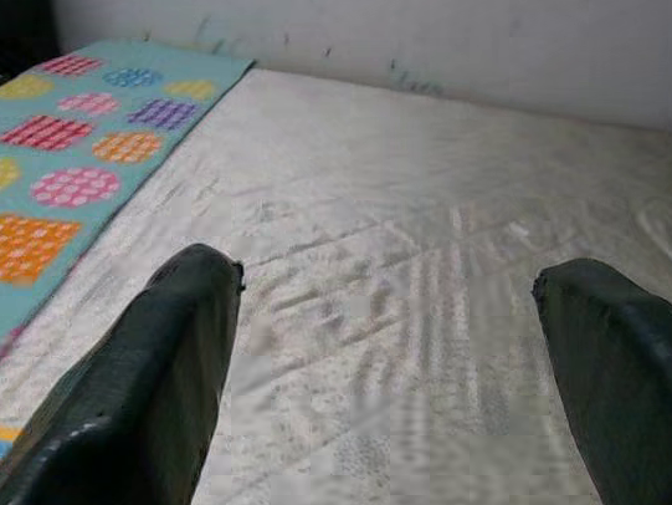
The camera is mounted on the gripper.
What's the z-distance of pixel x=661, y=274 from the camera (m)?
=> 0.827 m.
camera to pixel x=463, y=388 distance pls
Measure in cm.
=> 58.5 cm.
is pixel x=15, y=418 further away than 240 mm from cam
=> Yes.
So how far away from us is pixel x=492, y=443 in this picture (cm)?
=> 52.8 cm.
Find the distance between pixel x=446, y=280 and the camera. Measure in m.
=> 0.745 m.
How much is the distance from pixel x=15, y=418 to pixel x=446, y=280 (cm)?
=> 54.6 cm.
